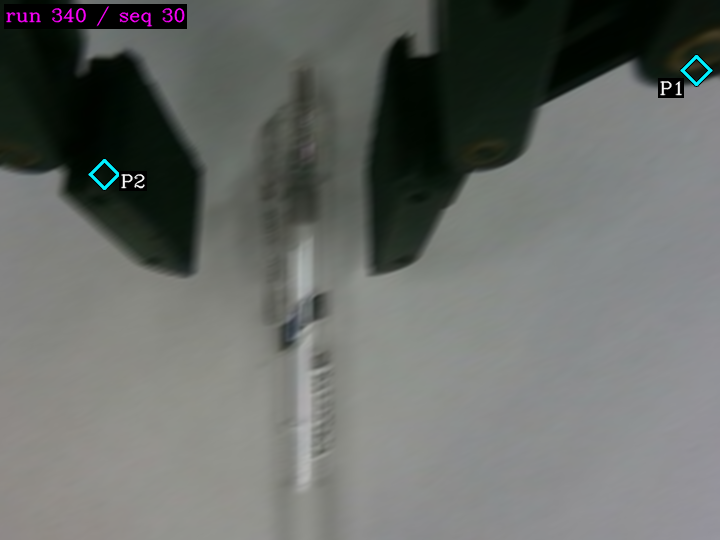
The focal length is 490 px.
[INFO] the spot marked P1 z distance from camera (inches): 2
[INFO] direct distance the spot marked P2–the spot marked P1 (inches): 3
